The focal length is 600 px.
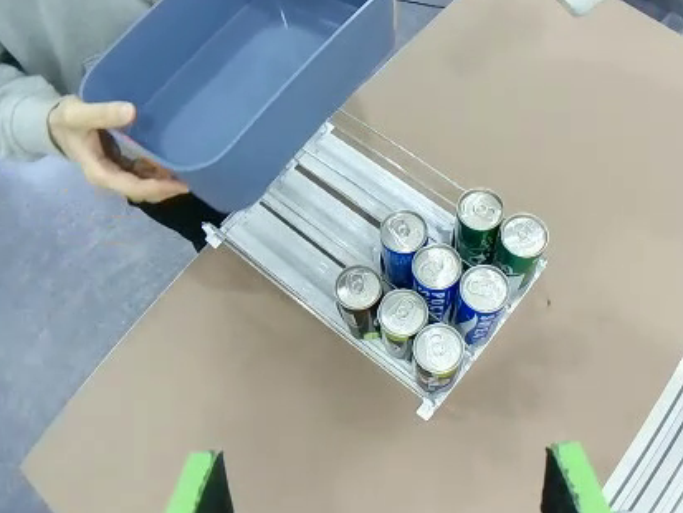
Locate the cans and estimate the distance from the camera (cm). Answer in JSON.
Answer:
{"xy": [435, 277], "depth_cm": 59.8}

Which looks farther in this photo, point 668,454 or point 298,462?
point 668,454

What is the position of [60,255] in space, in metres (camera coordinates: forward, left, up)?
(1.862, 0.951, 0.007)

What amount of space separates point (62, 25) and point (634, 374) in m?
0.797

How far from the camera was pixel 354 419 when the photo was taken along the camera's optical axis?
27.09 inches

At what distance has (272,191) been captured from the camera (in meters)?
0.815

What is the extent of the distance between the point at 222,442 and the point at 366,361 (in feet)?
0.668

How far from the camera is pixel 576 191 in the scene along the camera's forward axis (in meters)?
0.772

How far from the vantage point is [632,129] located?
2.631ft

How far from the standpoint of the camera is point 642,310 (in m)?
0.697

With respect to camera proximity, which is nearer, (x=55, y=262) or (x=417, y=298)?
(x=417, y=298)

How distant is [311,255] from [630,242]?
0.428 m

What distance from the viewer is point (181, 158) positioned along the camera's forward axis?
0.590 m

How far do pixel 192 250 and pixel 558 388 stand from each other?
4.470 feet

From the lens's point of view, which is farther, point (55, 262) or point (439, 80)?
point (55, 262)

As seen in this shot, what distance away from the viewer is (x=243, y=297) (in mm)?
765

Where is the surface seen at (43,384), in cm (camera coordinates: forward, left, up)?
(167.9, 93.8, -39.1)

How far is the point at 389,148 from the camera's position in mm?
828
